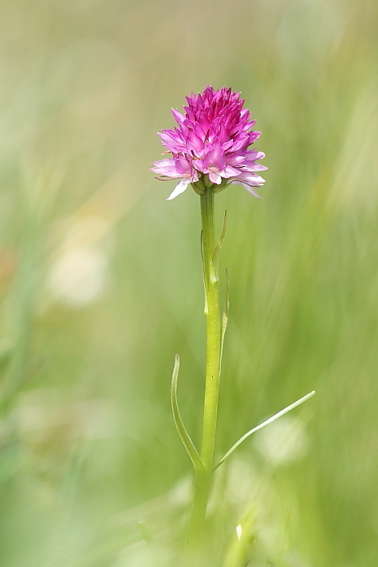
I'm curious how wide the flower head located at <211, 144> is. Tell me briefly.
That'd be about 2.6 centimeters.

